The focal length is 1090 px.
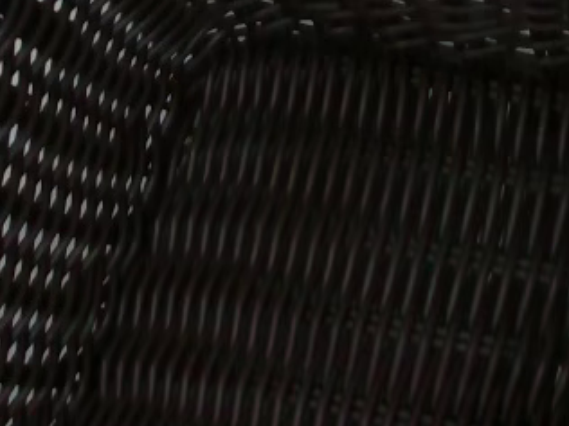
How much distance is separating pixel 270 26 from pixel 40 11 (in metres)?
0.082

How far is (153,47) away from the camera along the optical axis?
13.25 inches

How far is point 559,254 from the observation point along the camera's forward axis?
30.1cm

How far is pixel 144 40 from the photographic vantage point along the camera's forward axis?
0.331 meters

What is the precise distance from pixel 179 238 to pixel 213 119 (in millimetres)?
41

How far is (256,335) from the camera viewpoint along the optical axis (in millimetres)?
326

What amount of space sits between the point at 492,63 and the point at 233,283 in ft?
0.335

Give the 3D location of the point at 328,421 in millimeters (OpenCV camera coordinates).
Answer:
(13, 59, 312)

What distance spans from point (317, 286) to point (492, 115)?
0.072 metres

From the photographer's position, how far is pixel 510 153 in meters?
0.314

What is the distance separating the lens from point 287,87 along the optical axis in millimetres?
346

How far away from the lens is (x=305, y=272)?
326 millimetres

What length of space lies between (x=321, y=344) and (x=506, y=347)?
53 mm

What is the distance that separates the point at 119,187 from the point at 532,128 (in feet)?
0.415

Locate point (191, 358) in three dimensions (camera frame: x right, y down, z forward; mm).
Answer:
(-28, 44, 331)

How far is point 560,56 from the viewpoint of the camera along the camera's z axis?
0.306m

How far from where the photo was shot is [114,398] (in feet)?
1.102

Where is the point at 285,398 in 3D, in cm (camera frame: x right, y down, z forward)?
(0.0, 5.3, 31.8)
